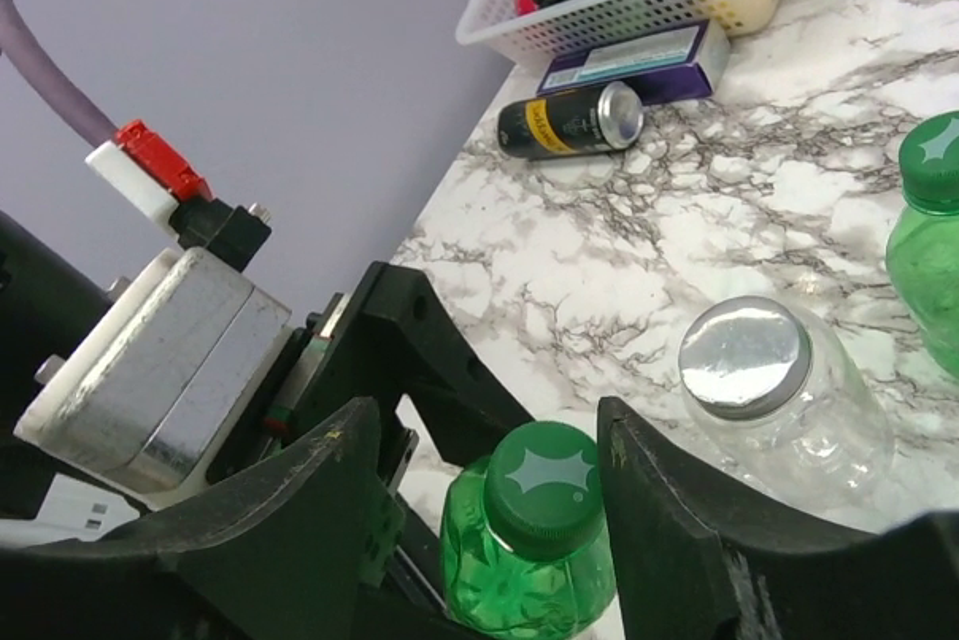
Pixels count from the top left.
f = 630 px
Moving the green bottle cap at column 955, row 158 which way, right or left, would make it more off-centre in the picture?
right
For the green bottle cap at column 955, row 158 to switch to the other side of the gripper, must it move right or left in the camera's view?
left
